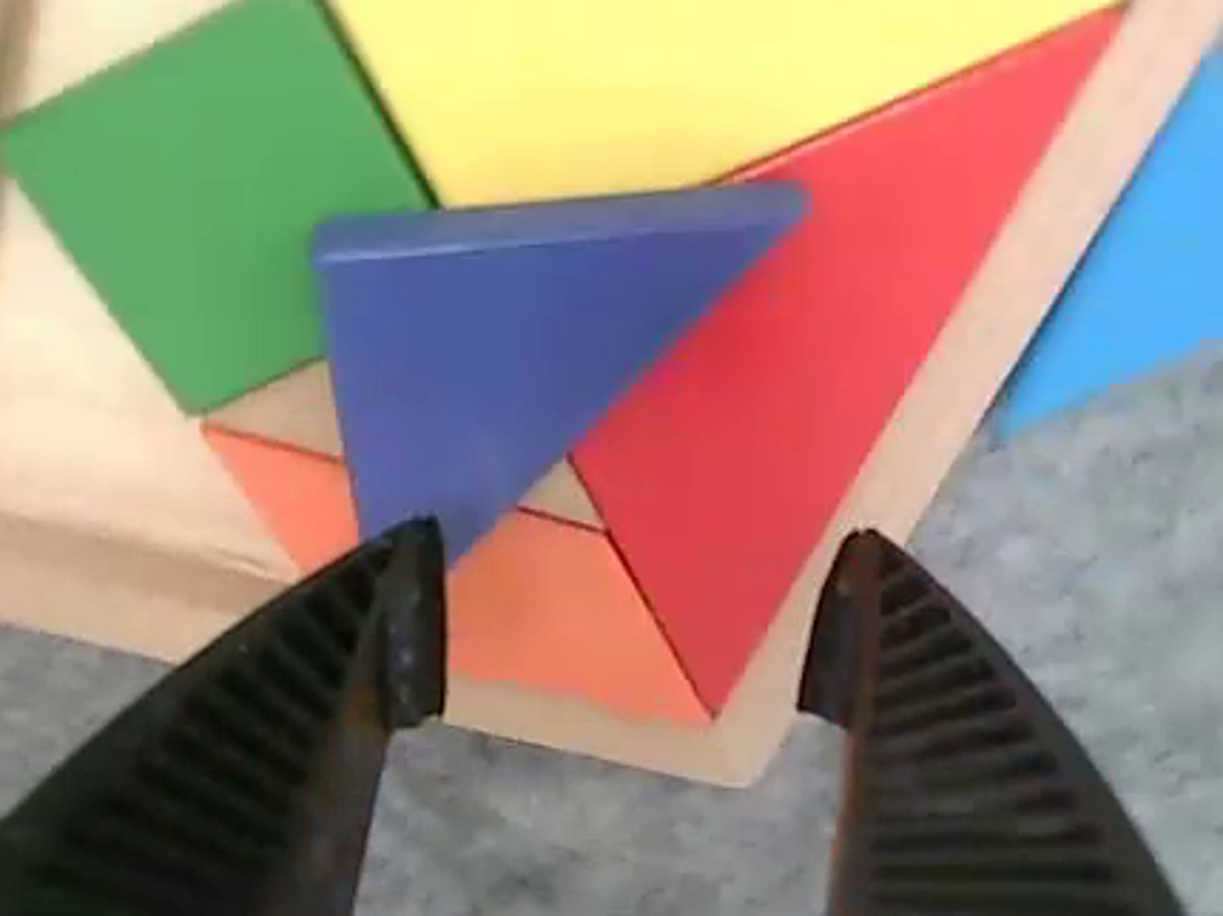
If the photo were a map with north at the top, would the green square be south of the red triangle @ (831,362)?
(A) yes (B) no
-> B
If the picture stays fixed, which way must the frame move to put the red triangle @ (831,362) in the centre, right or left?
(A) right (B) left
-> A
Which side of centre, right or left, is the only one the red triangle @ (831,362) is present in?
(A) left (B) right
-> B
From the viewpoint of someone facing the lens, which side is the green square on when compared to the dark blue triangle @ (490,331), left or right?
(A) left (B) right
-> B
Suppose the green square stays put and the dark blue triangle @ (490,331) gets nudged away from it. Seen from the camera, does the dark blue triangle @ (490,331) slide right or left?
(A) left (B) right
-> B
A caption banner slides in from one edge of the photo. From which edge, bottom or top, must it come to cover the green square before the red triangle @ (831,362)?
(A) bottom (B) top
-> B
